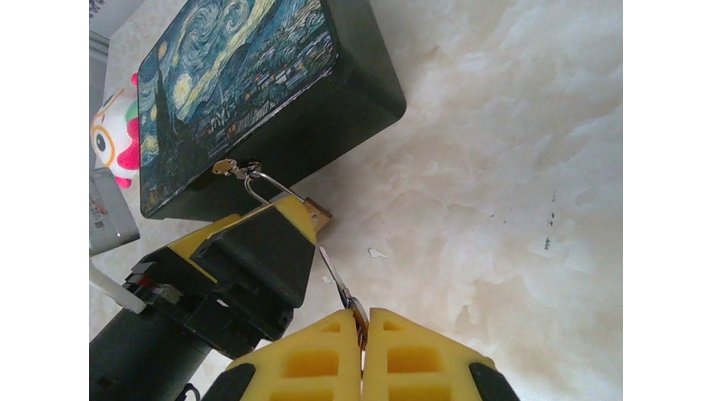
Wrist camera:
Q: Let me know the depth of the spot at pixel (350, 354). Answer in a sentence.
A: The spot at pixel (350, 354) is at a depth of 0.067 meters.
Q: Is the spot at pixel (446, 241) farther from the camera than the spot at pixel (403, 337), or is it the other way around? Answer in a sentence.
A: Comparing the spot at pixel (403, 337) and the spot at pixel (446, 241), the more distant object is the spot at pixel (446, 241).
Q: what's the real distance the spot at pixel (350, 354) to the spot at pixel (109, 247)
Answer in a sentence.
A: The segment joining the spot at pixel (350, 354) and the spot at pixel (109, 247) has a length of 0.163 meters.
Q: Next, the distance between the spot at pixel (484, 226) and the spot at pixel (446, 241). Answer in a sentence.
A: The straight-line distance between the spot at pixel (484, 226) and the spot at pixel (446, 241) is 0.026 meters.
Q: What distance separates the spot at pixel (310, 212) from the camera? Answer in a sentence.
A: The scene depth at the spot at pixel (310, 212) is 0.262 meters.
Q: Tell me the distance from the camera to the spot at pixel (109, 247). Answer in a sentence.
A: The spot at pixel (109, 247) is at a depth of 0.169 meters.
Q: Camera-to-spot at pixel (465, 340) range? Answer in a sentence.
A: The spot at pixel (465, 340) has a depth from the camera of 0.201 meters.
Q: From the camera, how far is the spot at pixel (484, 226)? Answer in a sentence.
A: From the lens, the spot at pixel (484, 226) is about 0.203 meters away.
